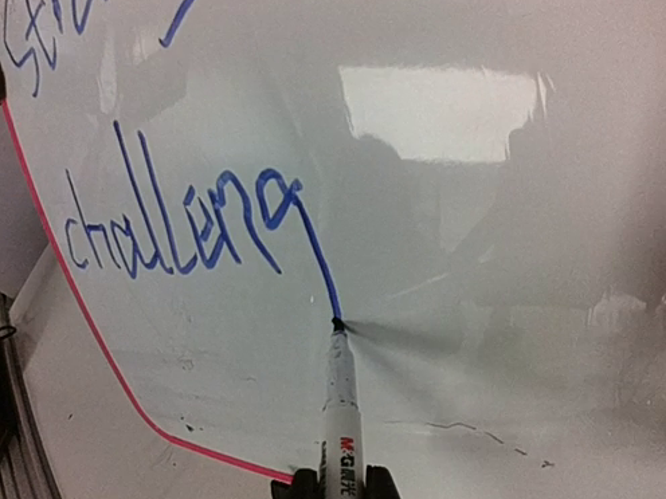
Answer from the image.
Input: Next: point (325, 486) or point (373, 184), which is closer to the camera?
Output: Of point (325, 486) and point (373, 184), nearest the camera position is point (325, 486).
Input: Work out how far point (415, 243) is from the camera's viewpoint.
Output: Point (415, 243) is at a depth of 4.6 inches.
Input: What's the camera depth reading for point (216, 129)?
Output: The depth at point (216, 129) is 5.2 inches.
